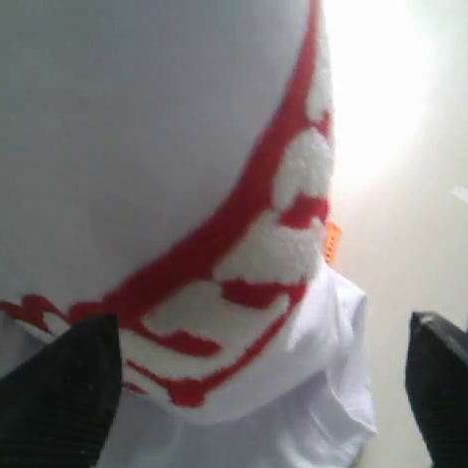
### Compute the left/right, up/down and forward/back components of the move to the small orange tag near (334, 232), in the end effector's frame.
2.0 inches to the right, 2.4 inches down and 8.8 inches forward

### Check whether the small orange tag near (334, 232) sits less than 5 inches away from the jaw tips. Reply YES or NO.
NO

